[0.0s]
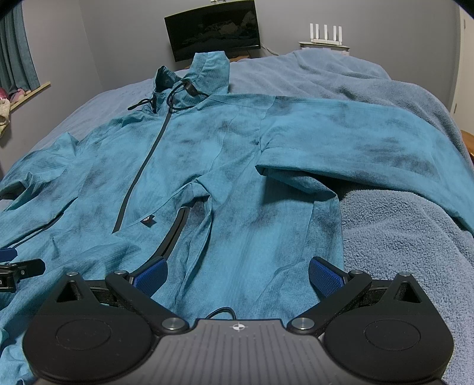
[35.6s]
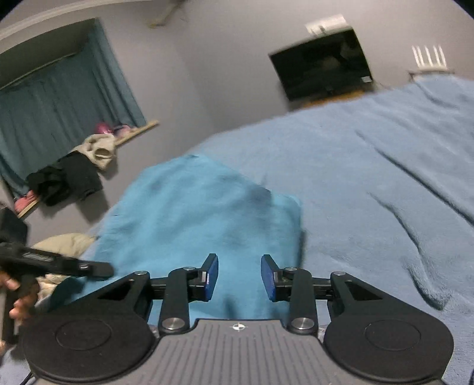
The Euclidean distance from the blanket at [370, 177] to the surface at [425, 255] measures 223 millimeters.
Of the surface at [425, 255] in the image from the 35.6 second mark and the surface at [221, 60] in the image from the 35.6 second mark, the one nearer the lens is the surface at [425, 255] in the image from the 35.6 second mark.
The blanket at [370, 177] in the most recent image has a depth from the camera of 384 millimeters.
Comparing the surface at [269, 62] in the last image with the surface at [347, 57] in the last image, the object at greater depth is the surface at [269, 62] in the last image.
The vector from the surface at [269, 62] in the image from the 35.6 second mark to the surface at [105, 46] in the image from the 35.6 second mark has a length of 1755 millimeters.
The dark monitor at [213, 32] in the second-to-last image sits 1398 millimeters from the camera.
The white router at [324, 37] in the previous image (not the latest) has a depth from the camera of 1363 millimeters.
